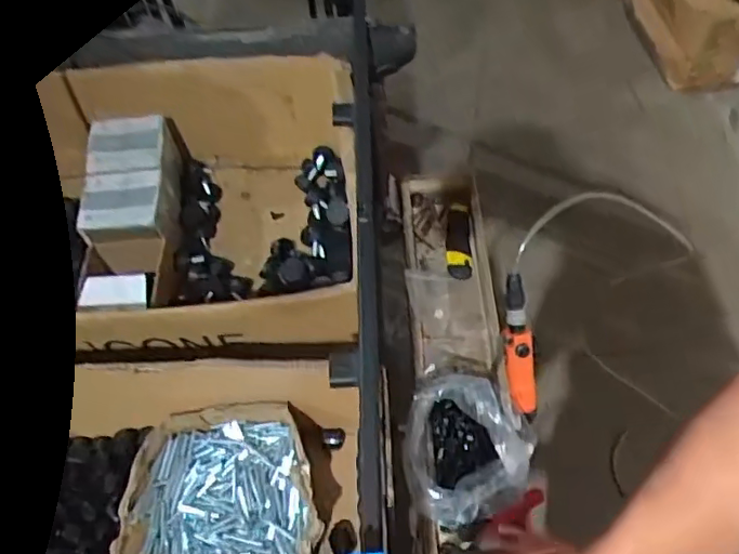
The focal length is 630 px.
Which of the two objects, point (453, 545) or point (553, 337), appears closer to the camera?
point (453, 545)

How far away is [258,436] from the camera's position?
61.0cm

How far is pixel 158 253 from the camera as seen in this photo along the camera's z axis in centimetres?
73.9

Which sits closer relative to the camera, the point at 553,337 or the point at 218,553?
the point at 218,553

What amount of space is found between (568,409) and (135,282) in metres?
1.036

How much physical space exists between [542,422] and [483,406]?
2.247 feet

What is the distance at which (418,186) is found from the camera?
42.29 inches

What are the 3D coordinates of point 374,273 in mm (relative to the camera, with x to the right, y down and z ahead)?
(5, -4, 581)

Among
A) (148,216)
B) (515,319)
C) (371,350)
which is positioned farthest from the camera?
(515,319)

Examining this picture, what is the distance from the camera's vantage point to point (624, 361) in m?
1.507

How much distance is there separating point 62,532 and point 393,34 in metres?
0.661

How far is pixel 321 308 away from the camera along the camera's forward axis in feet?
1.936

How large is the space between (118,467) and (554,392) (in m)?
1.004

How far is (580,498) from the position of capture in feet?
4.727

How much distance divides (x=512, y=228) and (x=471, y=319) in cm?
94.3

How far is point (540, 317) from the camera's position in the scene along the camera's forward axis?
6.241 feet

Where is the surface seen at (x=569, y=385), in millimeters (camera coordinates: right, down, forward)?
(442, 240, 1384)

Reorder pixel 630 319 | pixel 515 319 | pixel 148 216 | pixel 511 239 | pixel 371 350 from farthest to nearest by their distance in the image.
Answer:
pixel 630 319 > pixel 511 239 > pixel 515 319 > pixel 148 216 > pixel 371 350

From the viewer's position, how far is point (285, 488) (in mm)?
585

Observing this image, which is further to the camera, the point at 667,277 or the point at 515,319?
the point at 667,277

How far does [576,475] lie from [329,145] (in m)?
1.009

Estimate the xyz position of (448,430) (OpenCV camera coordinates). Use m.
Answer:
(0.104, 0.201, 0.822)

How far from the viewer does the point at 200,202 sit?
82.9 cm
